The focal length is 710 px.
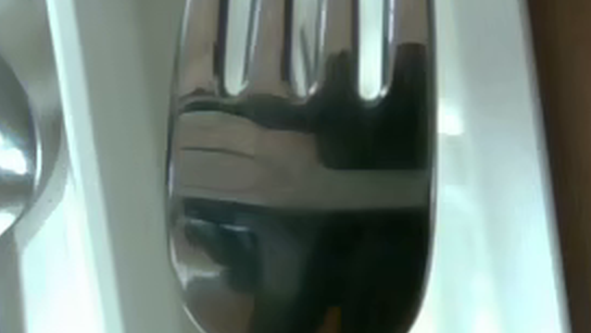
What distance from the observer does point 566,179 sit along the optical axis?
0.801 feet

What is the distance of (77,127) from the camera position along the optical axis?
0.17 meters

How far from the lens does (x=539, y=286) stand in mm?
189

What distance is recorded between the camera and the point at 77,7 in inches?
6.86

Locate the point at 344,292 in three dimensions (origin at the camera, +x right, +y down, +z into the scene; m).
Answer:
(0.006, 0.016, 0.089)

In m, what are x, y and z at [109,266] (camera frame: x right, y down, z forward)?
(-0.047, 0.025, 0.179)

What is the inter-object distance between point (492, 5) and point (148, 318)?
128 millimetres

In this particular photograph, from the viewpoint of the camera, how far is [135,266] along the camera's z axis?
0.19m

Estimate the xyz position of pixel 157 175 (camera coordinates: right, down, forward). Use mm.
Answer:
(-41, 3, 213)

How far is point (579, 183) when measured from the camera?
0.24m

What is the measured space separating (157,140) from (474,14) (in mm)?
100

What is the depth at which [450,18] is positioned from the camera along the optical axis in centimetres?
18.8

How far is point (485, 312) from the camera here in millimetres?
191

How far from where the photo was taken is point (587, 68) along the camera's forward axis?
0.25 m
